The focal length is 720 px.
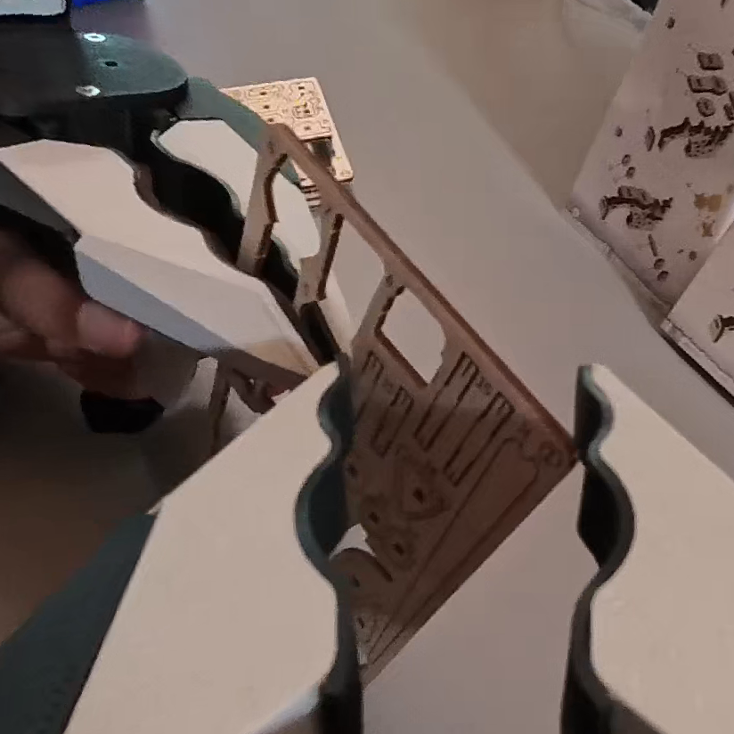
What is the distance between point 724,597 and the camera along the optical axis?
2.91 inches

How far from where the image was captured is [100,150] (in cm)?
20.1

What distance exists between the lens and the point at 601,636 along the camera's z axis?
0.233 ft

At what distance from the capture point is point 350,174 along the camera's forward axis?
1.269ft

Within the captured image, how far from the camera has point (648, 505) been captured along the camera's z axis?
0.293ft

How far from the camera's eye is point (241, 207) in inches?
7.49

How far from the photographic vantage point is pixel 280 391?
0.182m

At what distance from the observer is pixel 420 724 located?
9.13 inches

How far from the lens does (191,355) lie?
19.1 centimetres
